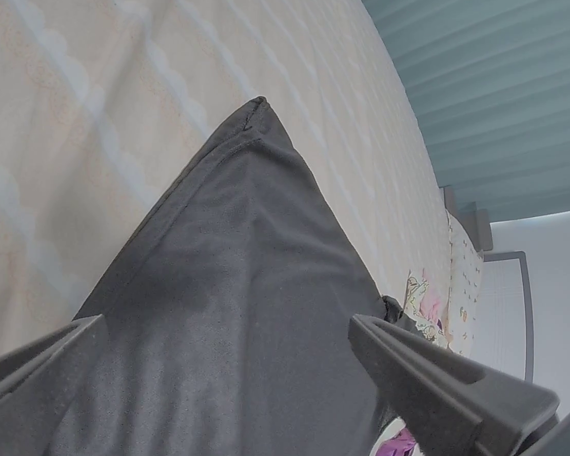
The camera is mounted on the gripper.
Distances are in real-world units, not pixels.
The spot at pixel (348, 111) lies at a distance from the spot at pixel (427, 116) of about 50.7 inches.
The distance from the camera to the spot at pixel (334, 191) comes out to 14.3 inches.
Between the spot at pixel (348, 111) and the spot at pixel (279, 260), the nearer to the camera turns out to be the spot at pixel (279, 260).
